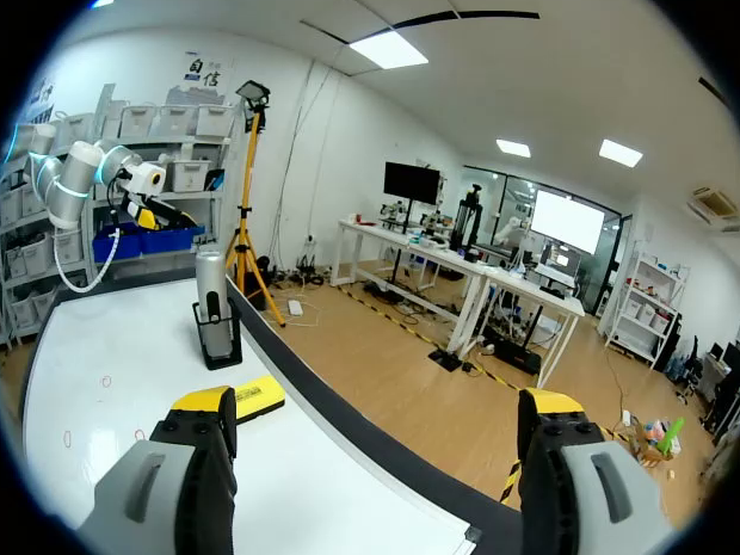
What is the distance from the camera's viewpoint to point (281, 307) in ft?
7.003

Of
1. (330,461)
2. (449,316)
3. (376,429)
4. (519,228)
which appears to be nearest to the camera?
(330,461)

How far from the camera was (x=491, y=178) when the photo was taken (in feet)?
16.838

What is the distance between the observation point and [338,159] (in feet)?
9.589

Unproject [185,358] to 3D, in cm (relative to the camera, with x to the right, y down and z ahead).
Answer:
(-33.9, 14.5, 35.2)

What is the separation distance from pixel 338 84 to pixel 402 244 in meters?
2.253

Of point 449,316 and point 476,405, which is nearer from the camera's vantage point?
point 476,405

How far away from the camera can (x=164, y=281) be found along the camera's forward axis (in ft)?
1.893

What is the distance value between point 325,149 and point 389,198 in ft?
4.842

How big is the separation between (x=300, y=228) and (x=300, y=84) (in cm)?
175.2

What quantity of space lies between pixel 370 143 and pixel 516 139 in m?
2.434

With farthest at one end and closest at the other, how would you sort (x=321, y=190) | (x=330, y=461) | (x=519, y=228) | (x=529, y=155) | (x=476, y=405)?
(x=529, y=155), (x=321, y=190), (x=519, y=228), (x=476, y=405), (x=330, y=461)

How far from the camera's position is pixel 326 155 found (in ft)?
9.112

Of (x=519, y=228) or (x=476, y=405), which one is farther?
(x=519, y=228)

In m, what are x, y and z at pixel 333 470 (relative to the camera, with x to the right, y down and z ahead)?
(-0.047, 0.239, 0.242)

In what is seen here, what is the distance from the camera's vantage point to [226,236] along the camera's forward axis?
87.06 inches

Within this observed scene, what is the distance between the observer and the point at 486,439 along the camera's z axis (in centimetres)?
109.6

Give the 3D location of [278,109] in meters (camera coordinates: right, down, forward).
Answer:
(-0.971, -1.772, 2.091)

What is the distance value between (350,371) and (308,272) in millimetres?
1644

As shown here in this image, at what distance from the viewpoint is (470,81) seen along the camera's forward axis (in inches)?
78.90

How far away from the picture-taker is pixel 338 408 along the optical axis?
0.354 metres

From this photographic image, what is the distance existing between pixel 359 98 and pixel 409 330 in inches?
116.45

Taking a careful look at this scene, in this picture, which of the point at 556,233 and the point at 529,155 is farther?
the point at 529,155
